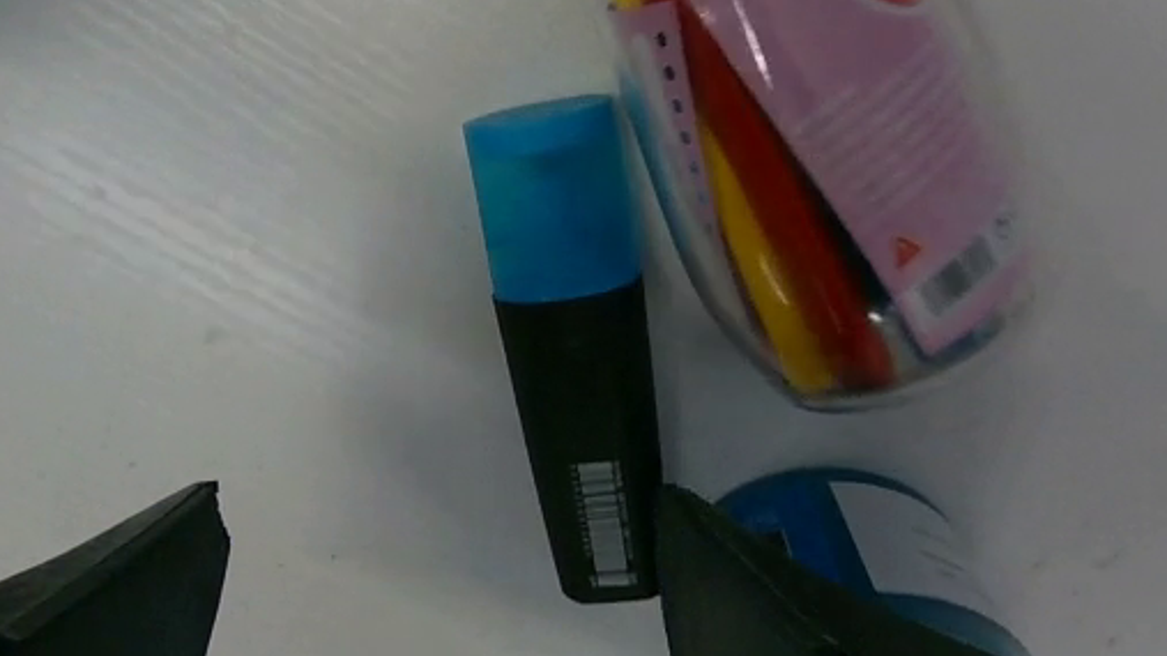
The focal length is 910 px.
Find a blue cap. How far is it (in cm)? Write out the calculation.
Pixel: (551, 173)
Endpoints: (537, 103), (573, 298)
Size in pixels = sqrt((573 - 537)**2 + (298 - 103)**2) = 198 px
Actual size ~ 3.4 cm
Depth = focal length * actual size / size in pixels = 910 * 3.4 / 198 = 15.6 cm
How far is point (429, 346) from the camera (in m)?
0.186
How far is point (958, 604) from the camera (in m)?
0.155
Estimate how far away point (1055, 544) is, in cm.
19.0
